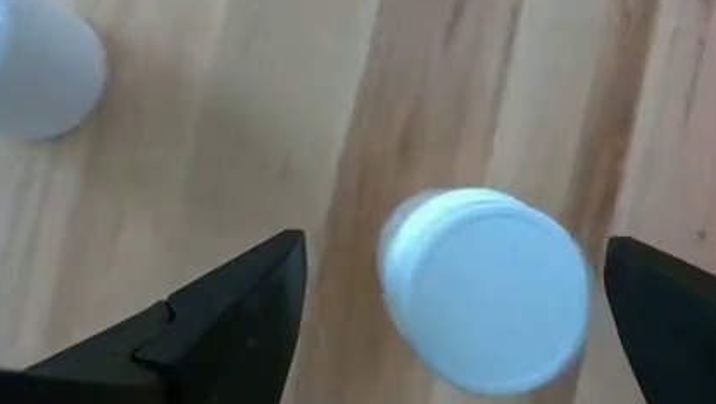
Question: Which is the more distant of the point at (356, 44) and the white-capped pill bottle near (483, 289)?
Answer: point at (356, 44)

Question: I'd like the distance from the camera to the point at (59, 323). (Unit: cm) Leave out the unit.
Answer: 17.1

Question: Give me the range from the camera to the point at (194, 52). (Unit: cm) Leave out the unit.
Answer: 17.0

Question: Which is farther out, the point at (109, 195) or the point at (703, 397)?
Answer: point at (109, 195)

